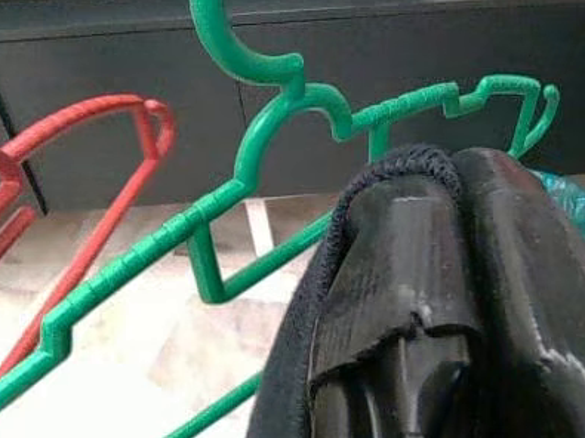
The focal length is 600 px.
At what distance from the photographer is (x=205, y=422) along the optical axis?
0.628 ft

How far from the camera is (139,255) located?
13.6cm

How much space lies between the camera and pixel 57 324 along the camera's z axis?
12.7 cm

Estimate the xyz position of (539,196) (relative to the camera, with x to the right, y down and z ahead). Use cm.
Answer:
(3.2, -0.3, 7.6)

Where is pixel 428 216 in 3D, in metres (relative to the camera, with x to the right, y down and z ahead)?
(0.016, 0.000, 0.071)

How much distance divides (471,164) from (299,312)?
3.3 cm

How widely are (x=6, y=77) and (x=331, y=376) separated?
37.82 inches

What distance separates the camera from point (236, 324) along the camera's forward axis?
1.095 meters

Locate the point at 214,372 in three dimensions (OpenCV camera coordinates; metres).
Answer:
(-0.128, 0.254, 1.027)

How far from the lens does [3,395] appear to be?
0.440 ft

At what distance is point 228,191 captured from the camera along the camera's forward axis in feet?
0.457

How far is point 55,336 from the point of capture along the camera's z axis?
0.423 feet

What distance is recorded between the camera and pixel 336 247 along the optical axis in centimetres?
8.3

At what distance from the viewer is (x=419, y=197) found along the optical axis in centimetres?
7.5
